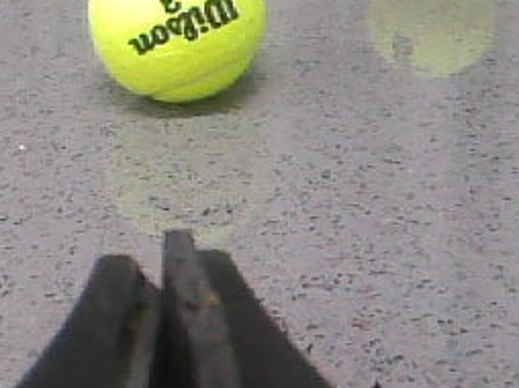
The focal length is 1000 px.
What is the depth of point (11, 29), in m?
0.493
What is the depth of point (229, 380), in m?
0.087
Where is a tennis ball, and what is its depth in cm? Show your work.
Pixel: (176, 5)
Endpoints: (88, 13), (264, 13)
Size in pixels = 264 - 88 = 176 px
True size: about 6.6 cm
Depth = focal length * true size / size in pixels = 1000 * 6.6 / 176 = 37.5 cm
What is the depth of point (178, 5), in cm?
35.9
